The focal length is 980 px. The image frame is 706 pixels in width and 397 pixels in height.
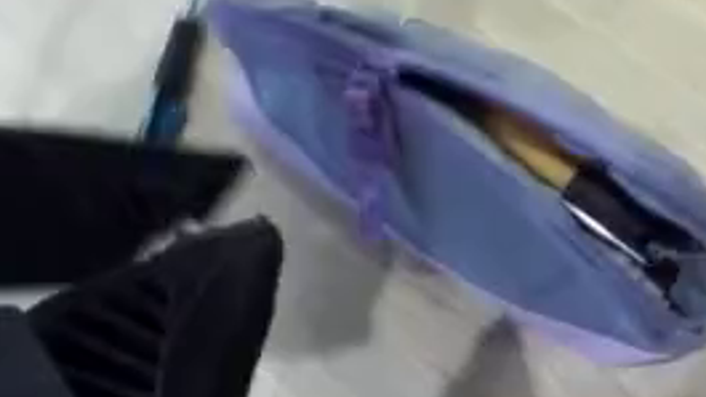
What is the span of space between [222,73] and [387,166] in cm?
15.1

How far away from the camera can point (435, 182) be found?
0.328 m

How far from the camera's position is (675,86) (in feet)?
1.284

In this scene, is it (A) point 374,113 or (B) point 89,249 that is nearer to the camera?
(B) point 89,249

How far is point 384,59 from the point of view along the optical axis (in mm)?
314

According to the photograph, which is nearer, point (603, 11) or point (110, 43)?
point (603, 11)

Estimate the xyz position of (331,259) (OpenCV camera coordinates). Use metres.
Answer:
(-0.008, 0.026, 0.422)

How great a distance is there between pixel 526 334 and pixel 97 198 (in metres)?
0.192

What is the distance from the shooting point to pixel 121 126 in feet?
1.536

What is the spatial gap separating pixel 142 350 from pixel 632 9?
0.311 meters

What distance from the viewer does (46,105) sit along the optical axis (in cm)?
48.3

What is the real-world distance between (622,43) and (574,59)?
0.070 ft

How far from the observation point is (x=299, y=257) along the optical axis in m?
0.426

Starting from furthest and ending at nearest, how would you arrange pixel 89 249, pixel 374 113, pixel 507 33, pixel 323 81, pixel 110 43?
1. pixel 110 43
2. pixel 507 33
3. pixel 323 81
4. pixel 374 113
5. pixel 89 249

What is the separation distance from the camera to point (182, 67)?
1.515 feet

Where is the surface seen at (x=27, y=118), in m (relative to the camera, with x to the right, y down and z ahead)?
(-0.150, -0.038, 0.484)

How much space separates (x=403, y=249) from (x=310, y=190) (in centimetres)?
5.0

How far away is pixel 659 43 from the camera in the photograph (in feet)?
1.303

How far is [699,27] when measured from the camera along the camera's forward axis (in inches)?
15.49

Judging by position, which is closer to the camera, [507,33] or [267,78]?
[267,78]

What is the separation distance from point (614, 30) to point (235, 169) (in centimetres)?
19.2

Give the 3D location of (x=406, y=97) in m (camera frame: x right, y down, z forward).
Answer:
(0.017, -0.032, 0.311)

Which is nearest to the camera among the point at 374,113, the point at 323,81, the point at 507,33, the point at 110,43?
the point at 374,113
